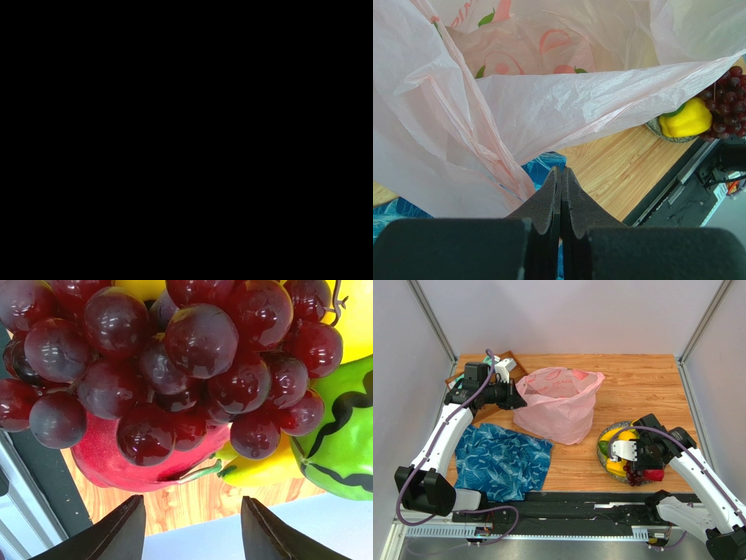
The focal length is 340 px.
side-to-side offset of the grapes at pixel column 162, row 359 from fingertips
A rough figure will do. Spell it out.
=> Left: one centimetre
